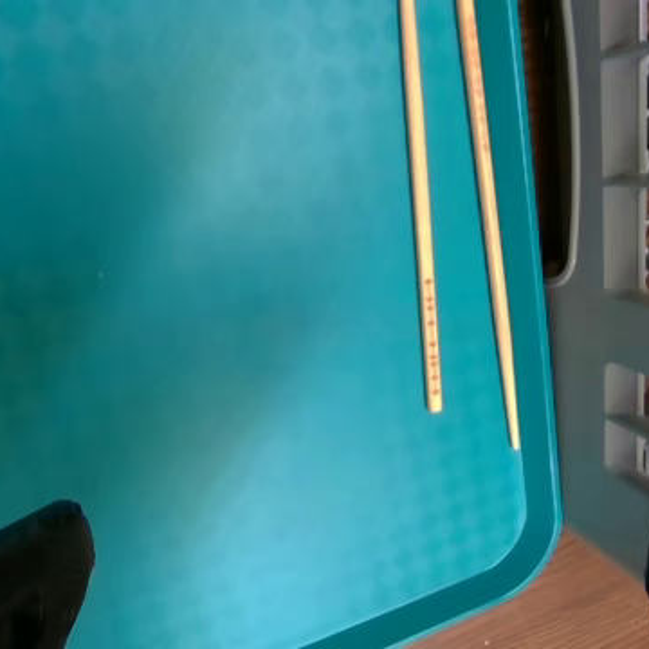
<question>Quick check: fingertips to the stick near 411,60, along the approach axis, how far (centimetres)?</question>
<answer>22.0</answer>
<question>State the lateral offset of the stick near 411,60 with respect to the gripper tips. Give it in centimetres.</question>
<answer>1.9 to the right</answer>
